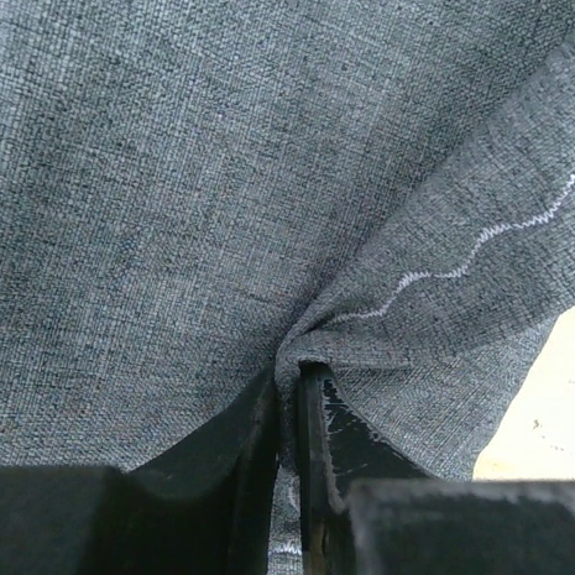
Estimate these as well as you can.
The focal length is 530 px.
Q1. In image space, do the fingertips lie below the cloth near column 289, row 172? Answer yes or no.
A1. yes

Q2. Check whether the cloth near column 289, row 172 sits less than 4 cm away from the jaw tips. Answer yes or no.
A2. no

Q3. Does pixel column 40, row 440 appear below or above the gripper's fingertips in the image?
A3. below

